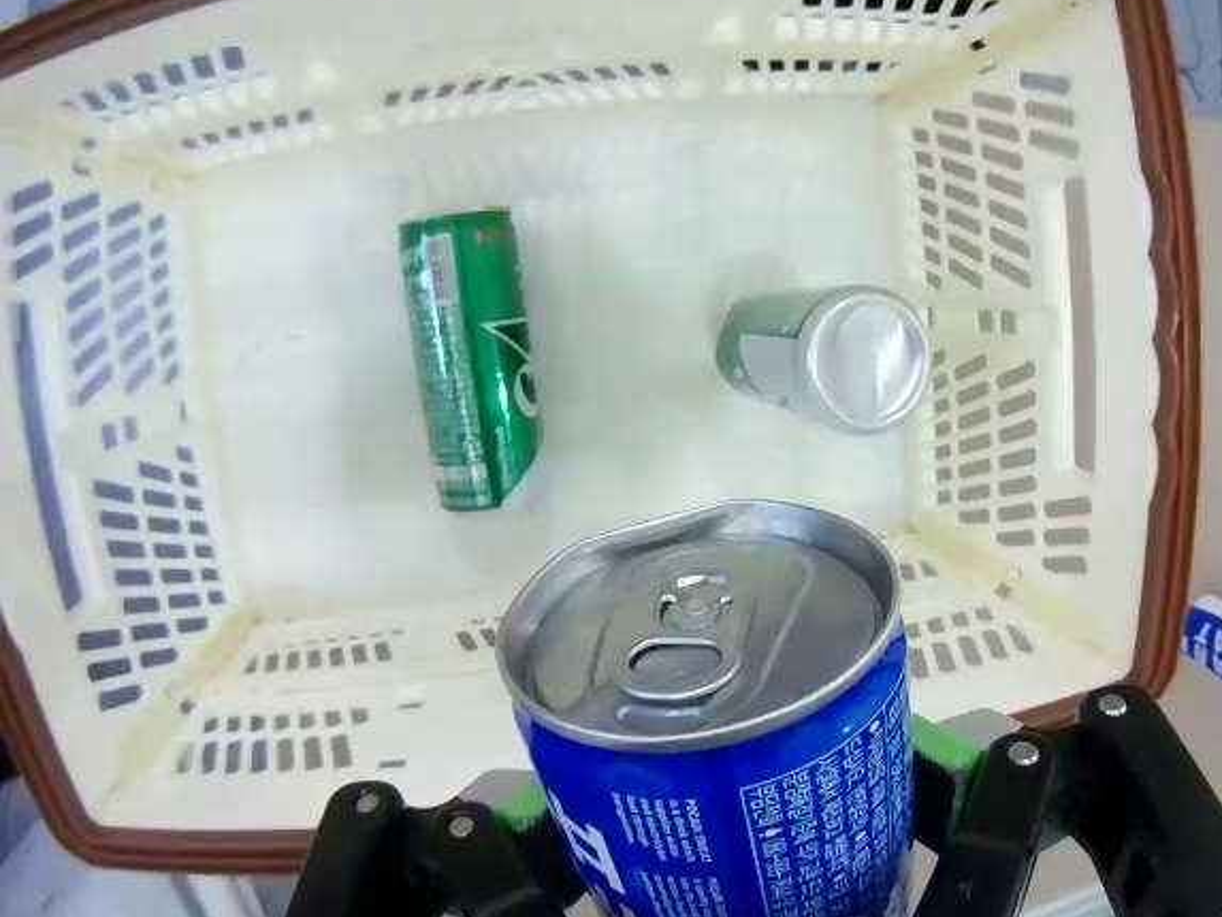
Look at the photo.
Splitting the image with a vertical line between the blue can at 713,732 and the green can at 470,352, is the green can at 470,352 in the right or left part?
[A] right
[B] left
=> [B]
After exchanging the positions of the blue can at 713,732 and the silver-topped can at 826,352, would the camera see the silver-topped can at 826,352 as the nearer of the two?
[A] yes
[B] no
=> [A]
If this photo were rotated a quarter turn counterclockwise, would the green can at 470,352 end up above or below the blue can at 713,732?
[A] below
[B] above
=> [A]
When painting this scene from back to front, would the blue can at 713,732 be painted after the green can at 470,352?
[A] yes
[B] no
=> [A]
